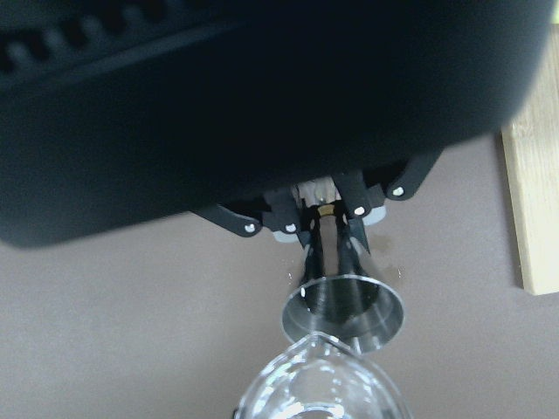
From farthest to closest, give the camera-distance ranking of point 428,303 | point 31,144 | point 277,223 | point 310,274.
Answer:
point 428,303, point 277,223, point 310,274, point 31,144

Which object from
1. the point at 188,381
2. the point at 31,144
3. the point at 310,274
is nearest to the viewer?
the point at 31,144

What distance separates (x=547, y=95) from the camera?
330 mm

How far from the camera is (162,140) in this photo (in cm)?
6.5

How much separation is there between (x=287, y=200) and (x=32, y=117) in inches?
4.73

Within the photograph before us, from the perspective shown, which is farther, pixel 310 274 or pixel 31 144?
pixel 310 274

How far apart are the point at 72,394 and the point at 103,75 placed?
1.489 feet

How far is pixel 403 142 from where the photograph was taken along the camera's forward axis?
0.208 feet

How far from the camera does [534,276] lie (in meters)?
0.348

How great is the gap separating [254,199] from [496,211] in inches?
10.56

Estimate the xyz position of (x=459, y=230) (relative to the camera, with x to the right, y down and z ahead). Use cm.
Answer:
(16.2, 2.0, 36.5)

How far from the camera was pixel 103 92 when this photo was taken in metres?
0.065

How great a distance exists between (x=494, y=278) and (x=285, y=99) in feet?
1.209

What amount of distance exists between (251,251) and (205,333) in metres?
0.094

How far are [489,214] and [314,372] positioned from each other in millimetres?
288

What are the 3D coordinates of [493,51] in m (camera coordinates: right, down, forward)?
(0.034, -0.025, 0.065)

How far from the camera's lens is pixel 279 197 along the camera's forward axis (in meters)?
0.175

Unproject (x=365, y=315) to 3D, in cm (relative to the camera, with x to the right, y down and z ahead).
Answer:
(3.7, 4.7, 17.6)

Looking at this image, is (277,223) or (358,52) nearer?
(358,52)

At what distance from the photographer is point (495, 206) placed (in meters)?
0.360

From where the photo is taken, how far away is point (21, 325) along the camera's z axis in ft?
1.360

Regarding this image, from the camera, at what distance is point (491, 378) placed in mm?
378

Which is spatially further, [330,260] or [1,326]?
[1,326]
